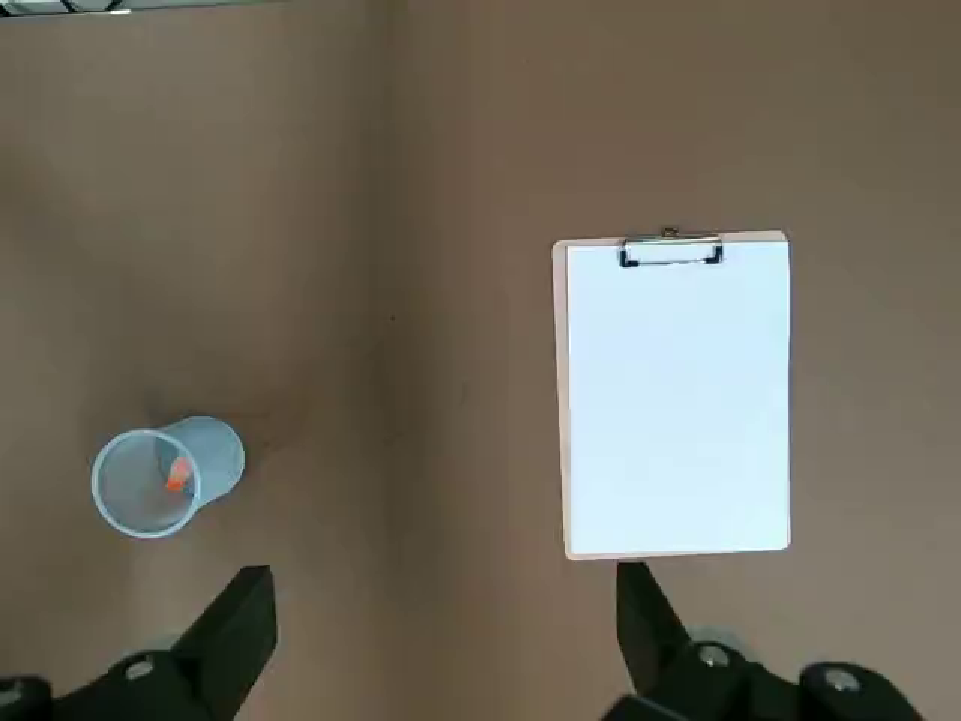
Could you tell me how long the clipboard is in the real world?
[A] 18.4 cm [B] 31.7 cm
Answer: B
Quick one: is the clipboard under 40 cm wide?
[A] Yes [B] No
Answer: A
